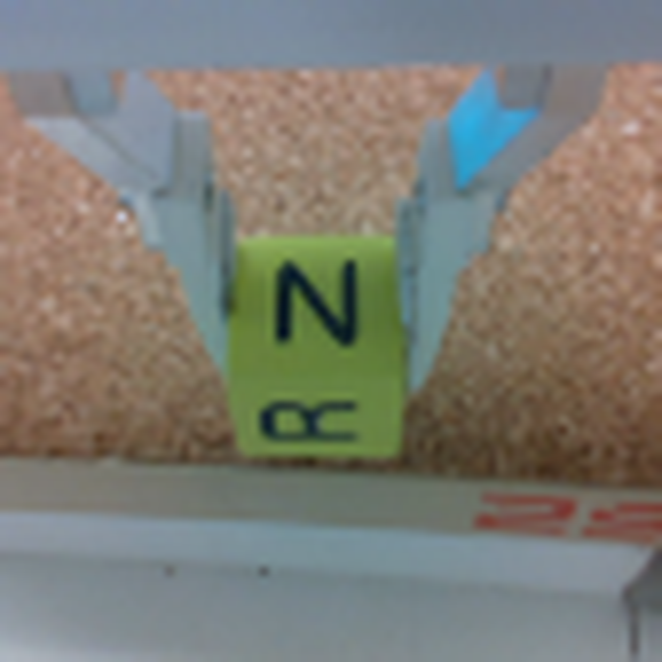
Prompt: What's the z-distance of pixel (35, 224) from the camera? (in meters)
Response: Depth: 0.252 m.

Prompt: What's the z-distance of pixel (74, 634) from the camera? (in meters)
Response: Depth: 0.289 m.

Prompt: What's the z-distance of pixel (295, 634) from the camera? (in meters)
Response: Depth: 0.284 m.

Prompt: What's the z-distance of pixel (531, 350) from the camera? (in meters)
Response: Depth: 0.217 m.

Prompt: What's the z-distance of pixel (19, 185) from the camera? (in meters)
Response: Depth: 0.260 m.

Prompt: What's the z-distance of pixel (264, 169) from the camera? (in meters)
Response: Depth: 0.259 m.

